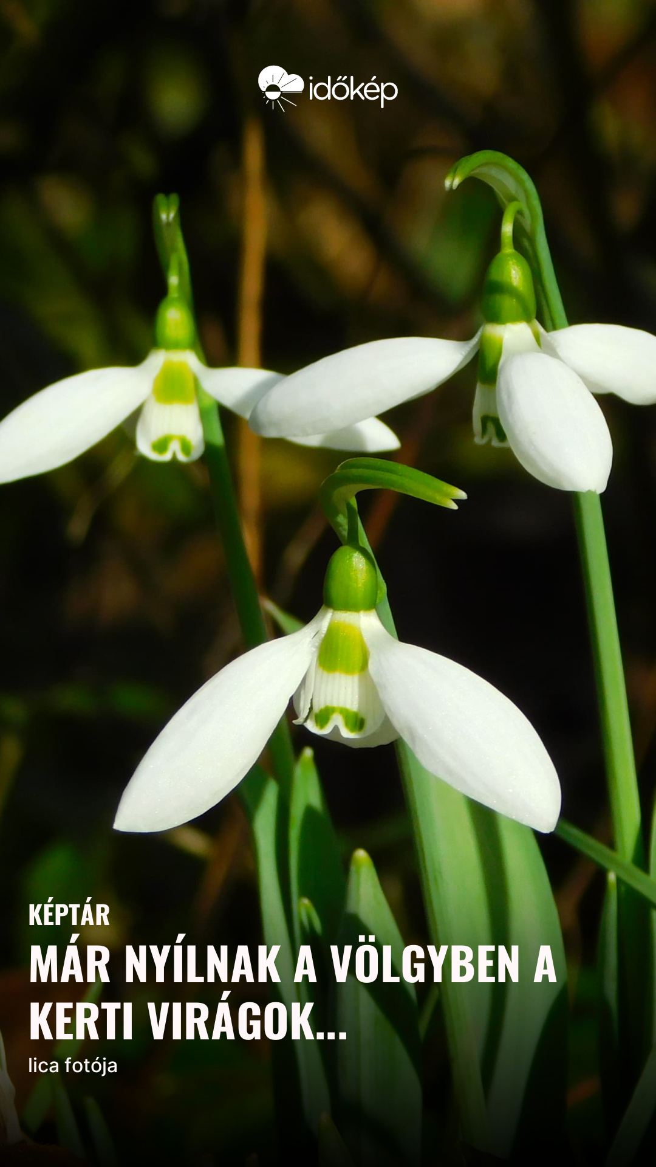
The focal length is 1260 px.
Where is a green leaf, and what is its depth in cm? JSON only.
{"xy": [453, 923], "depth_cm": 13.0}
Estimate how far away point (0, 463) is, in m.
0.13
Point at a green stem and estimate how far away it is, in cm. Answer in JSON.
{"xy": [610, 677], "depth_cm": 13.3}
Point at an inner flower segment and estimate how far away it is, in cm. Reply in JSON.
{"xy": [341, 684], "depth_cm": 11.9}
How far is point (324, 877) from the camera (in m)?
0.14
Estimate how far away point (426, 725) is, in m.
0.11
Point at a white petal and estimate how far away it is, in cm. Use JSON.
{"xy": [358, 385], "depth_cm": 11.2}
